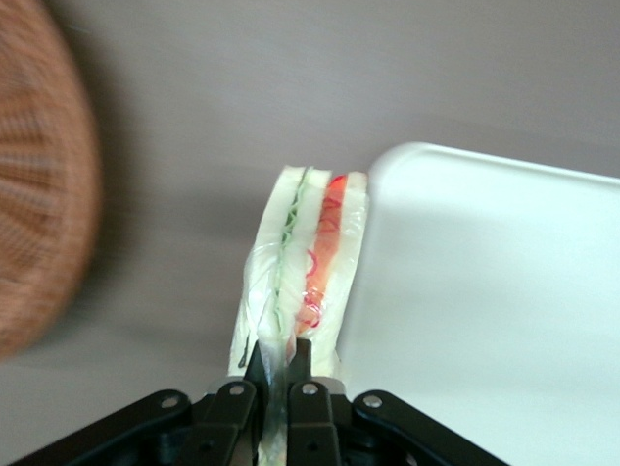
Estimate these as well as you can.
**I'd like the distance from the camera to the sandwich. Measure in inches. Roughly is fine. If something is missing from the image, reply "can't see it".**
6

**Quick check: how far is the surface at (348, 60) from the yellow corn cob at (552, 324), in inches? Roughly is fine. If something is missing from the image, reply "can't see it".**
can't see it

